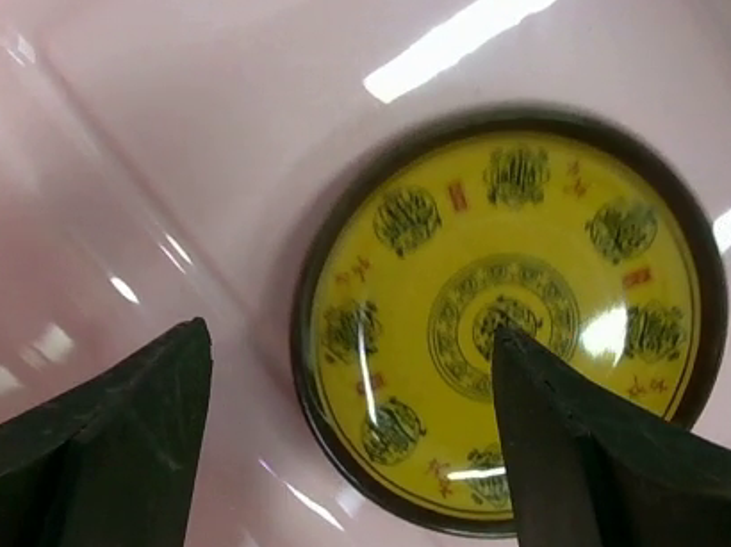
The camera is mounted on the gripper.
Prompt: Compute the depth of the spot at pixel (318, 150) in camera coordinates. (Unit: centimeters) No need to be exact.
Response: Around 24 centimeters.

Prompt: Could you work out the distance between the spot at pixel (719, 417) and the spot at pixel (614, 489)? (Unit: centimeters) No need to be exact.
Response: It's about 23 centimeters.

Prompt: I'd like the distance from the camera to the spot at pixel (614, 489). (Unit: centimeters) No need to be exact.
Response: Looks like 7 centimeters.

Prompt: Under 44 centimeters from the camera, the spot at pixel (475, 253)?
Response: Yes

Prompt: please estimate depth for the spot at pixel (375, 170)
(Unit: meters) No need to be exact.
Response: Somewhere near 0.23 meters.

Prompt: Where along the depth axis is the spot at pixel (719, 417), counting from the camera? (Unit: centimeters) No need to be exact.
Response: Around 27 centimeters.

